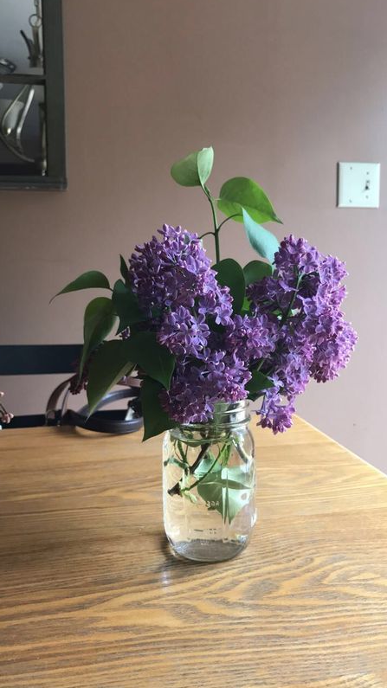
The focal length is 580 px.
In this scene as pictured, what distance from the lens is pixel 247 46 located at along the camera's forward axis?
55.6 inches

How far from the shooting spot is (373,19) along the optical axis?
1476 millimetres

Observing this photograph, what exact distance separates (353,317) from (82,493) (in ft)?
3.51

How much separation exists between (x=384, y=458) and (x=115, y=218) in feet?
3.21

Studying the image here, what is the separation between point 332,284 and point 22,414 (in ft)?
3.50

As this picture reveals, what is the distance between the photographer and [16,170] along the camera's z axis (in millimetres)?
1327

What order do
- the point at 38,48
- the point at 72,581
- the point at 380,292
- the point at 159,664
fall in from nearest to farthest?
the point at 159,664 → the point at 72,581 → the point at 38,48 → the point at 380,292

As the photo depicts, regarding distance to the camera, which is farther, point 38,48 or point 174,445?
point 38,48

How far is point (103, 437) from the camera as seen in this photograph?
34.6 inches

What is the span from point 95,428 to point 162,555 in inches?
14.5

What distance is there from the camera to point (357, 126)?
150 centimetres

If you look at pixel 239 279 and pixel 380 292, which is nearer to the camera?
pixel 239 279

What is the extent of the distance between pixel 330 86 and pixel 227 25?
0.30 m

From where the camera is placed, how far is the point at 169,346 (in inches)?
17.6

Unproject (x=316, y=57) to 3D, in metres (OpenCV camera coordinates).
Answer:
(0.31, -0.71, 1.45)

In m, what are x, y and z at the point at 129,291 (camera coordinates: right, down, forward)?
(-0.05, -0.04, 0.49)

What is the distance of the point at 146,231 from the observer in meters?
1.42

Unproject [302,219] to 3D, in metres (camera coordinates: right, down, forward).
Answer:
(0.28, -0.32, 1.50)

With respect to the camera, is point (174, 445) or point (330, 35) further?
point (330, 35)

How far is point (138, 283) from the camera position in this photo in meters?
0.47

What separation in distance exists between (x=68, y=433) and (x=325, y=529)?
455 millimetres

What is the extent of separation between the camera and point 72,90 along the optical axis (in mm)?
1342

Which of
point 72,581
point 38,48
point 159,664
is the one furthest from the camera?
point 38,48
